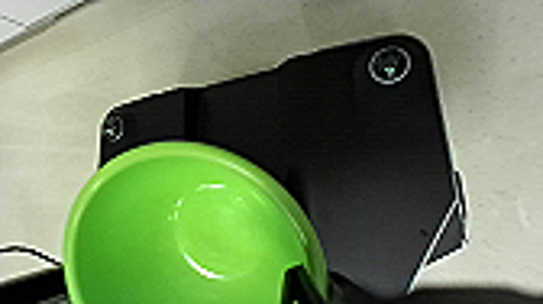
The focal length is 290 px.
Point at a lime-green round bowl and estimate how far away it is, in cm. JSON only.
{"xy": [189, 231], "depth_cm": 17.8}
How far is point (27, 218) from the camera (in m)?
1.170
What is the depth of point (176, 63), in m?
0.918
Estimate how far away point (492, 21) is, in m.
0.611
